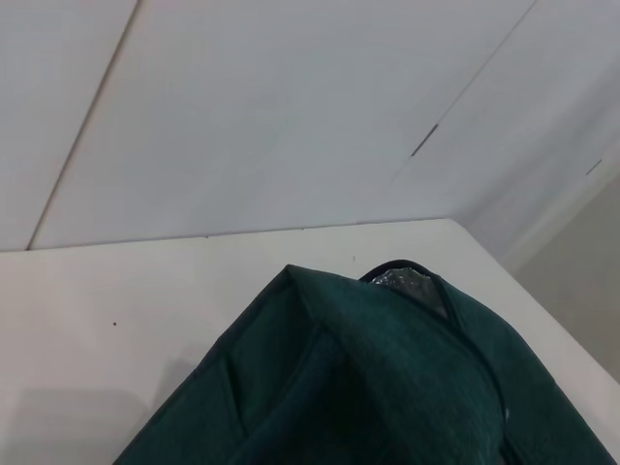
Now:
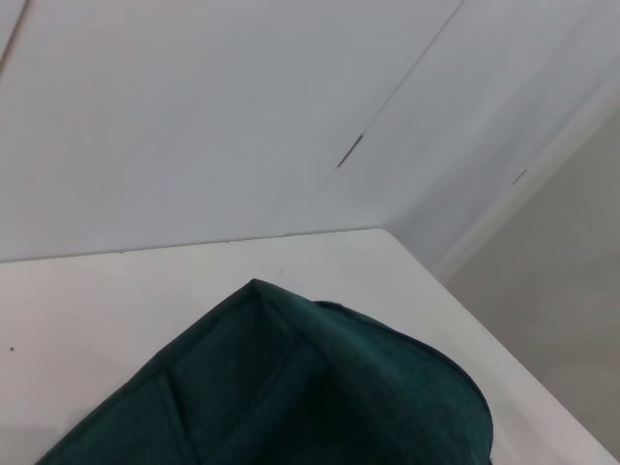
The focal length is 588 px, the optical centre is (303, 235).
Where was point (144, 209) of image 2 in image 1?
[227, 197]
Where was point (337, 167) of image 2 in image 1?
[409, 156]
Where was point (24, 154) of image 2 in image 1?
[126, 145]
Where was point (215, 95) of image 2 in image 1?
[298, 88]
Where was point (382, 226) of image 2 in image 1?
[450, 216]
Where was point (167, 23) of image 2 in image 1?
[258, 21]
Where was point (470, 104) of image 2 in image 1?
[547, 92]
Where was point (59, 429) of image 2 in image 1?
[155, 399]
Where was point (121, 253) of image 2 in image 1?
[204, 238]
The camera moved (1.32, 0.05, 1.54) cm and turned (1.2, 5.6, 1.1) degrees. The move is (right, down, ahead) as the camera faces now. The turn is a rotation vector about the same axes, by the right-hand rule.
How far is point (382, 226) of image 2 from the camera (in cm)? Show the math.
Match in image 1: (450, 216)
Lens distortion: small
Corrected for the turn = (450, 216) rotated by (-1.2, -5.6, -1.1) degrees = (390, 226)
Shift in x = 390 - 382 = 8 px, too small to triangulate
Depth ~ 88.2 cm
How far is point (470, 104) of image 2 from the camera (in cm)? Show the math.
Match in image 1: (547, 92)
Lens distortion: small
Corrected for the turn = (547, 92) rotated by (-1.2, -5.6, -1.1) degrees = (479, 106)
Shift in x = 479 - 470 = 9 px, too small to triangulate
Depth ~ 73.9 cm
